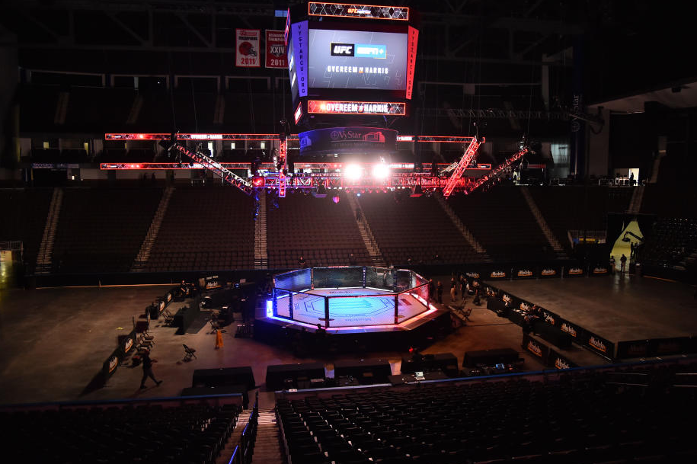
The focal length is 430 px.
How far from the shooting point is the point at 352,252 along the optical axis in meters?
29.9

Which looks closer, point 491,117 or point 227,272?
point 227,272

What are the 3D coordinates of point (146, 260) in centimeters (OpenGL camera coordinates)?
(-1312, -188, -2775)

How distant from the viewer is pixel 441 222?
3387 centimetres

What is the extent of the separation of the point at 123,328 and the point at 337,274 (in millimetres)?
10470

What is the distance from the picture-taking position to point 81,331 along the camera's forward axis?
18169 millimetres

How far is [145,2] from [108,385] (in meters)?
20.5

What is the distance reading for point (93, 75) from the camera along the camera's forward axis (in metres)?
38.8

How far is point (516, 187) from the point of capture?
3785 cm

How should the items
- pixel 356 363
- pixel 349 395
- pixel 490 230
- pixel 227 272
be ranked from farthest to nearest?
pixel 490 230 > pixel 227 272 > pixel 356 363 > pixel 349 395

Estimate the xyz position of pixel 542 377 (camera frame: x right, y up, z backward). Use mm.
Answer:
(5851, -4382, -12940)

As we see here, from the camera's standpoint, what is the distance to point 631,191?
1408 inches

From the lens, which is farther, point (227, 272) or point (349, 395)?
point (227, 272)

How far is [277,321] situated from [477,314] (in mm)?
9914

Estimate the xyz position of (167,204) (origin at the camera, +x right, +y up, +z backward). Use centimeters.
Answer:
(-1405, 213, -3321)

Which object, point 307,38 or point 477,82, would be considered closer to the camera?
point 307,38

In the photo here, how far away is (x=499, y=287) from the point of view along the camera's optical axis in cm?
2489

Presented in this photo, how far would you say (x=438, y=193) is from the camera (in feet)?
123

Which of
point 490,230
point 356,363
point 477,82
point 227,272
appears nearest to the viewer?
point 356,363

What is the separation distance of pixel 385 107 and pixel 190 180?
27742 millimetres

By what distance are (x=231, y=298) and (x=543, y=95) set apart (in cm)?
3576

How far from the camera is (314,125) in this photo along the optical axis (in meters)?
13.8

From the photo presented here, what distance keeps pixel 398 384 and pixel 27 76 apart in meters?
41.4
